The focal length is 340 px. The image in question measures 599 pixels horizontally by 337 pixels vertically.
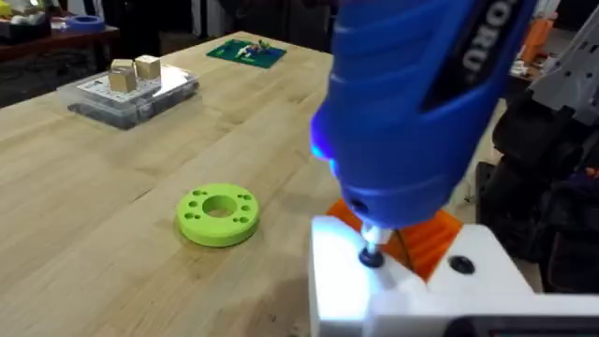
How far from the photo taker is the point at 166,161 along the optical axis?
1.513 feet

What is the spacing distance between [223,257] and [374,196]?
0.25m

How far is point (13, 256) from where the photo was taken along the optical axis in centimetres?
31.4

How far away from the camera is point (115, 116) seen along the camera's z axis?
0.52 meters

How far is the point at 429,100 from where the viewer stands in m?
0.10

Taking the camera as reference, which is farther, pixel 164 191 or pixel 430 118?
pixel 164 191

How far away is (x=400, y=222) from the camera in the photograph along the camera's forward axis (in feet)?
0.44

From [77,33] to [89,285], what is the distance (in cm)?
113.5

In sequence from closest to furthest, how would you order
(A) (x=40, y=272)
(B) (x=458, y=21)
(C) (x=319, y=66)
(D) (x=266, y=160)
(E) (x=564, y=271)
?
(B) (x=458, y=21) < (A) (x=40, y=272) < (E) (x=564, y=271) < (D) (x=266, y=160) < (C) (x=319, y=66)

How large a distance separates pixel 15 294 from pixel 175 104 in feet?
1.26

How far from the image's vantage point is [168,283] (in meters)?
0.31

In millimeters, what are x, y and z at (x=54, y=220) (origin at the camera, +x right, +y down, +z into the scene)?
(-252, 50, 355)

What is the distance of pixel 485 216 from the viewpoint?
0.44 metres

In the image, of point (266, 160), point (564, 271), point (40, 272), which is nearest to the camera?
point (40, 272)

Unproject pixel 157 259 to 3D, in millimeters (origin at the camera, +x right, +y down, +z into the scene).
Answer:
(-135, 85, 331)

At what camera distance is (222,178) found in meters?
0.45

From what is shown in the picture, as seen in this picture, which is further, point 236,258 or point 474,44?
point 236,258

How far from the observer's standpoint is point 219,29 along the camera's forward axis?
7.830 feet

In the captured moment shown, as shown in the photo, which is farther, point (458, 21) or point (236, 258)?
point (236, 258)

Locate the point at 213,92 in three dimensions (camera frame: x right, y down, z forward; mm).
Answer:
(-161, -155, 660)

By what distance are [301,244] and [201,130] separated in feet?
0.89

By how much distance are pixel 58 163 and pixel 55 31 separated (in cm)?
94.3

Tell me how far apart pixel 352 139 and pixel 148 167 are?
0.39 meters
